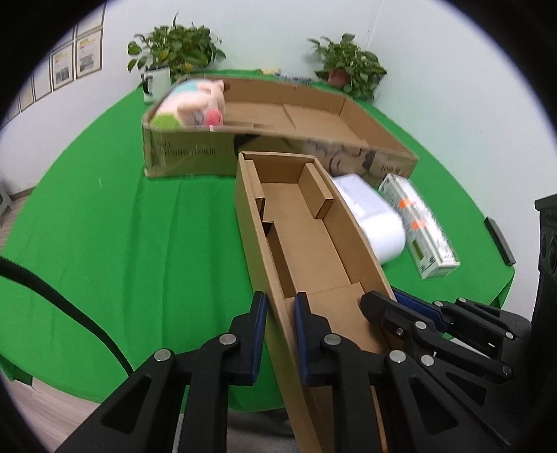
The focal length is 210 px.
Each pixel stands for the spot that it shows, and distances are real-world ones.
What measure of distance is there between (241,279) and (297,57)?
1.299 metres

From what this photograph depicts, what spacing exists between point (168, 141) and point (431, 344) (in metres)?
0.288

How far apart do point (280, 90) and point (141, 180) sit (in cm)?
41.4

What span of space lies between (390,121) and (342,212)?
2.945 ft

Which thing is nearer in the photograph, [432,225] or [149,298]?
[149,298]

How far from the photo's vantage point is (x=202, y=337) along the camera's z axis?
0.491 ft

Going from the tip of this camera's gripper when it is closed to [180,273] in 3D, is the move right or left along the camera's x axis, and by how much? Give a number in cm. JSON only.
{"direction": "left", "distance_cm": 9.0}

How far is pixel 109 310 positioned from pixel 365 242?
22.9cm

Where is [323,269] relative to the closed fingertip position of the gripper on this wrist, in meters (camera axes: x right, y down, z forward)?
(0.037, -0.011, 0.046)

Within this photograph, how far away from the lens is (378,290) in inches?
5.57

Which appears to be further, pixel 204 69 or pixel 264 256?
pixel 204 69

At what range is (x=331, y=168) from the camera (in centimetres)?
28.9

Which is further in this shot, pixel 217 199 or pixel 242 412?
pixel 217 199

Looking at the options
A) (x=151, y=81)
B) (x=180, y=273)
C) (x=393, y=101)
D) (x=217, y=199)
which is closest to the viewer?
(x=180, y=273)

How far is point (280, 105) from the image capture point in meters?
0.485

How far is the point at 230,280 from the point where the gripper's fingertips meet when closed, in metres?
0.070

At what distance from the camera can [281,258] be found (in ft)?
0.585

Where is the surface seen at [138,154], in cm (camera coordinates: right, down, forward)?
(-23.6, -14.4, 27.8)

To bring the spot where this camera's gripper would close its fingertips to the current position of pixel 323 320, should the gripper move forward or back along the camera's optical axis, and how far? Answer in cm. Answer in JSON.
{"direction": "back", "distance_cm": 3.9}

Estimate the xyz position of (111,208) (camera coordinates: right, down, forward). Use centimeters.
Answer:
(-20.9, -4.1, 20.4)

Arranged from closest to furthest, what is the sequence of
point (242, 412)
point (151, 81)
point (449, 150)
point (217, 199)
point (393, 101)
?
1. point (242, 412)
2. point (217, 199)
3. point (151, 81)
4. point (449, 150)
5. point (393, 101)

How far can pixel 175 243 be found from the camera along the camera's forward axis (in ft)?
0.643

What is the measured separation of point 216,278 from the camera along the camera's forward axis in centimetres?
18.4

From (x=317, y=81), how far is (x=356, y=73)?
318 millimetres

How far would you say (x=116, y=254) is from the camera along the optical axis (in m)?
0.172

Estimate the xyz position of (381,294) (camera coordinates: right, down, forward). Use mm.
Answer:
(69, 36, 131)

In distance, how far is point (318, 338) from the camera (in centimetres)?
7.8
